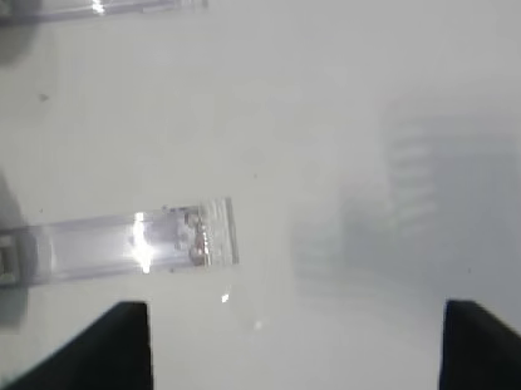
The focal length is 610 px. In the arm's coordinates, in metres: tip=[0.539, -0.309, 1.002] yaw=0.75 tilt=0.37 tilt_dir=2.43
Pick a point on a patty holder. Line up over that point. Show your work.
Patty holder: at (92, 248)
Spot straight below the gripper: (309, 254)
Gap right in the image: about -0.122 m
Gap up in the image: about 0.003 m
Image right, in the arm's axes = (cos(yaw), sin(yaw)) = (cos(0.75), sin(0.75)) = (0.732, 0.682)
Image up, in the arm's axes = (-sin(yaw), cos(yaw)) = (-0.682, 0.732)
Move = gap right * image right + gap up * image up = -0.122 * (0.732, 0.682) + 0.003 * (-0.682, 0.732) = (-0.091, -0.081) m
Goal = tip + move = (0.539, -0.309) + (-0.091, -0.081) = (0.448, -0.390) m
Distance to move = sqrt((-0.091)^2 + (-0.081)^2) = 0.122 m
Lined up already (within 0.02 m)? 0.122 >= 0.02, so no
